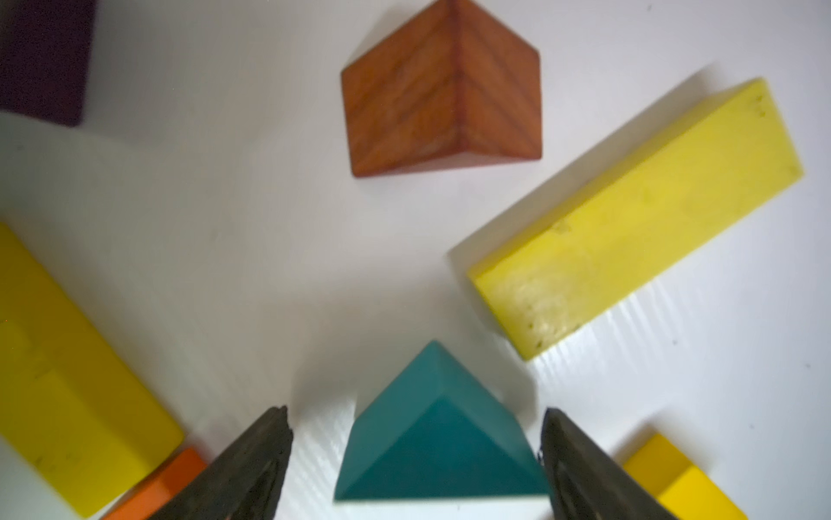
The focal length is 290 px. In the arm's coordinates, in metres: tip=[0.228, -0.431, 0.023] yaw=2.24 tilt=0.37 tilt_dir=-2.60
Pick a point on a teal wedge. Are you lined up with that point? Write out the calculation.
Teal wedge: pixel (440, 445)
Spot straight below the gripper: (415, 423)
Gap right in the image ~ 0.005 m
Gap up in the image ~ 0.010 m, ignoring height (the point only appears below the landing spot because of the viewpoint)
Image right, in the arm's axes = (cos(yaw), sin(yaw)) = (cos(2.24), sin(2.24)) = (-0.620, 0.784)
Image up, in the arm's axes = (-sin(yaw), cos(yaw)) = (-0.784, -0.620)
Move = gap right * image right + gap up * image up = 0.005 * (-0.620, 0.784) + 0.010 * (-0.784, -0.620) = (-0.011, -0.002) m
Target = tip + move = (0.228, -0.431) + (-0.011, -0.002) = (0.217, -0.433) m
Length of the move = sqrt((-0.011)**2 + (-0.002)**2) = 0.011 m
Lined up (within 0.02 m)? 0.011 < 0.02, so yes
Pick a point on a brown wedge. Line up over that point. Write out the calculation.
Brown wedge: pixel (440, 89)
Spot straight below the gripper: (415, 423)
Gap right in the image ~ 0.005 m
Gap up in the image ~ 0.089 m
Image right, in the arm's axes = (cos(yaw), sin(yaw)) = (cos(2.24), sin(2.24)) = (-0.620, 0.784)
Image up, in the arm's axes = (-sin(yaw), cos(yaw)) = (-0.784, -0.620)
Move = gap right * image right + gap up * image up = 0.005 * (-0.620, 0.784) + 0.089 * (-0.784, -0.620) = (-0.073, -0.051) m
Target = tip + move = (0.228, -0.431) + (-0.073, -0.051) = (0.155, -0.482) m
Length of the move = sqrt((-0.073)**2 + (-0.051)**2) = 0.089 m
Lined up to begin with (within 0.02 m)? 0.089 >= 0.02, so no
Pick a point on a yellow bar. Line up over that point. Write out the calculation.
Yellow bar: pixel (639, 215)
Spot straight below the gripper: (415, 423)
Gap right in the image ~ 0.061 m
Gap up in the image ~ 0.063 m
Image right, in the arm's axes = (cos(yaw), sin(yaw)) = (cos(2.24), sin(2.24)) = (-0.620, 0.784)
Image up, in the arm's axes = (-sin(yaw), cos(yaw)) = (-0.784, -0.620)
Move = gap right * image right + gap up * image up = 0.061 * (-0.620, 0.784) + 0.063 * (-0.784, -0.620) = (-0.087, 0.009) m
Target = tip + move = (0.228, -0.431) + (-0.087, 0.009) = (0.141, -0.422) m
Length of the move = sqrt((-0.087)**2 + 0.009**2) = 0.087 m
Lined up to begin with (within 0.02 m)? 0.087 >= 0.02, so no
